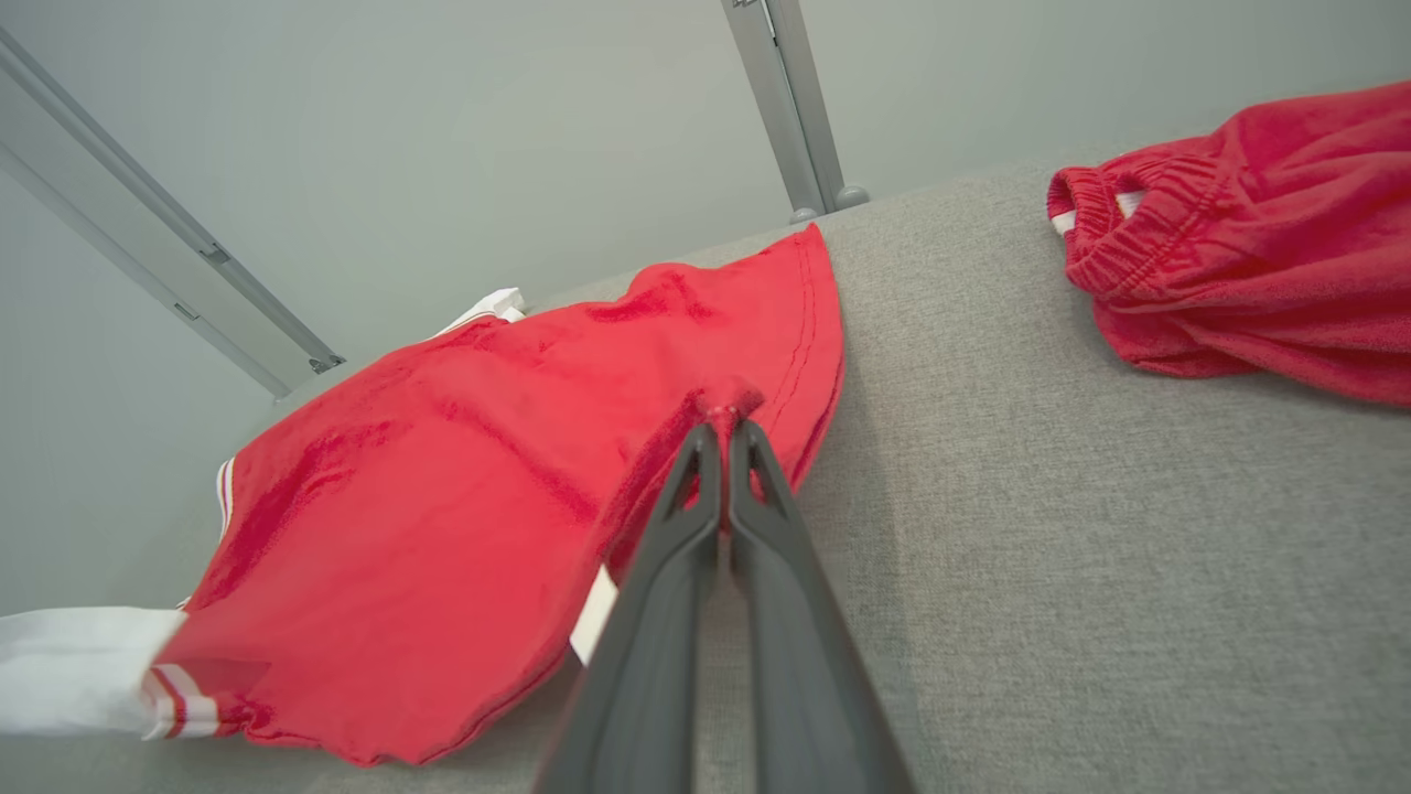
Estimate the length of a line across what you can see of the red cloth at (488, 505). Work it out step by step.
True size ≈ 32.1 cm
Edge pixels: (171, 717), (831, 277)
Size in pixels = √((831 - 171)² + (717 - 277)²) = 793 px
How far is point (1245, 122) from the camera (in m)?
0.198
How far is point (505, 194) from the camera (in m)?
0.719
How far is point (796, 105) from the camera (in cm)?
58.5
